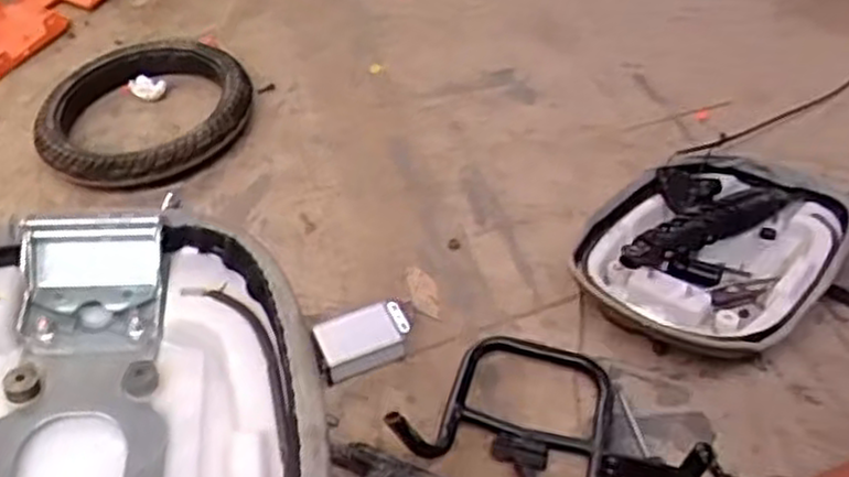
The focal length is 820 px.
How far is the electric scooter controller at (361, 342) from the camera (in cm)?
101.8
